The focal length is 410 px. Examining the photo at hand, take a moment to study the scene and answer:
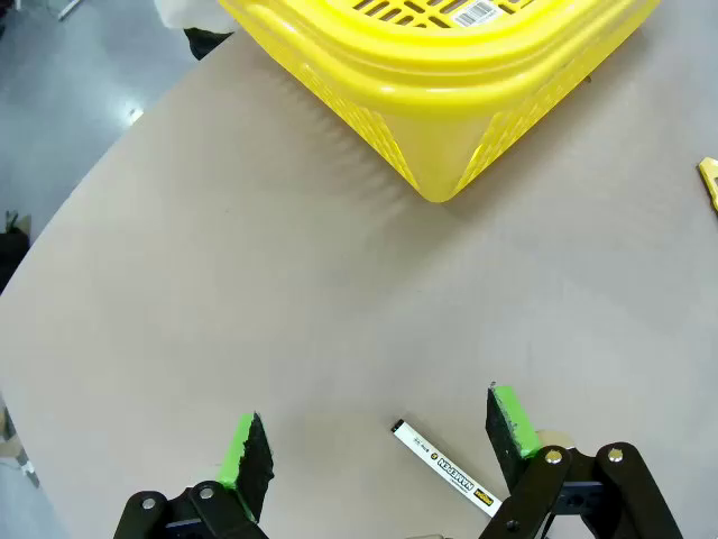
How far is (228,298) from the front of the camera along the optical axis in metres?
0.266

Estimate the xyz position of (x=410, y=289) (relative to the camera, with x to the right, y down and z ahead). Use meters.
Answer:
(0.032, 0.010, 0.247)

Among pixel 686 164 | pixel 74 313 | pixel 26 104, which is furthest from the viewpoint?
pixel 26 104

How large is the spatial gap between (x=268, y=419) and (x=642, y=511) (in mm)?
226

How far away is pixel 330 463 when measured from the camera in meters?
0.239

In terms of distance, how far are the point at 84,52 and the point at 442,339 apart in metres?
2.374

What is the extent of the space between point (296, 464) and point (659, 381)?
9.74 inches

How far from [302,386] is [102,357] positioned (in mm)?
173

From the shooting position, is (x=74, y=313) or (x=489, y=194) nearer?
(x=489, y=194)

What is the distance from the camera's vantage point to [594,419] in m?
0.215

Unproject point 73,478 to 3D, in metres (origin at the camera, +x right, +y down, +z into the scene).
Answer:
(-0.258, 0.188, 0.269)

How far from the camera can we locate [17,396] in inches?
11.55

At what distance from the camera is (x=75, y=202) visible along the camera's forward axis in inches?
12.05

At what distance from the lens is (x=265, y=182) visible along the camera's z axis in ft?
0.897

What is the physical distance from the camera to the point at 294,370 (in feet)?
0.824

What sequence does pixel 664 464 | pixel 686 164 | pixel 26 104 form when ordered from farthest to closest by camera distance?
pixel 26 104 → pixel 686 164 → pixel 664 464

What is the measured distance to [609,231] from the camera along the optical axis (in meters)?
0.230

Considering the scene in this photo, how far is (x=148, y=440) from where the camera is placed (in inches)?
10.30

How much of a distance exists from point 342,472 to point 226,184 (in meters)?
0.213

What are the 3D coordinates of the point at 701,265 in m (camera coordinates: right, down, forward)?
(0.245, -0.005, 0.214)

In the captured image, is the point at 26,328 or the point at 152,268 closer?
the point at 152,268

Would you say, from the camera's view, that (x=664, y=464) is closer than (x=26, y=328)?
Yes

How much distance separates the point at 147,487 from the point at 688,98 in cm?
53.6
